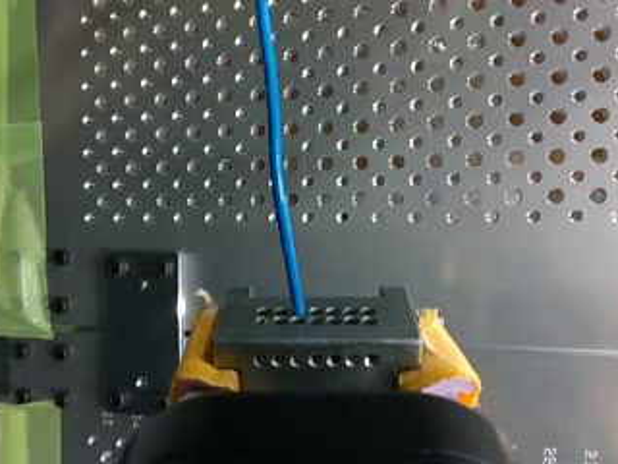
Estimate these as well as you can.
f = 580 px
* **depth of pixel column 186, row 70:** 35 cm.
* **measured depth of pixel column 47, row 157:** 37 cm.
* **estimated 3D distance, pixel column 186, row 70 to pixel column 72, row 408:** 22 cm.
* **pixel column 335, row 176 range from camera:** 33 cm.
* **pixel column 609, row 190 to pixel column 296, row 113 straight line:** 17 cm.
